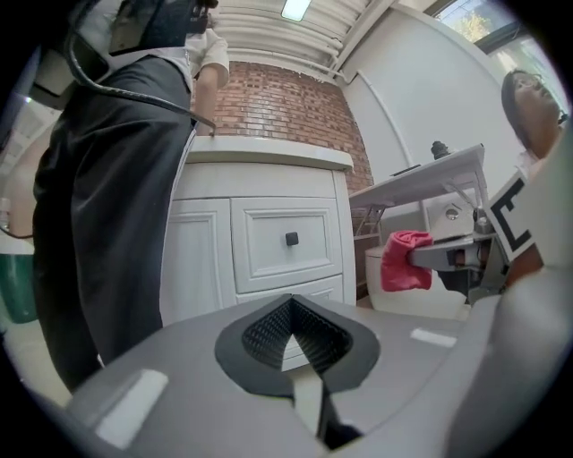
distance from the counter at x=269, y=155 to point x=327, y=190 is roughly 19.0 cm
distance from point x=210, y=207 to point x=280, y=115 is roughly 105.2 cm
distance from point x=337, y=297 to point x=353, y=209 is roughly 83.3 cm
distance from point x=303, y=181 to point x=283, y=186 is roughly 6.4 cm
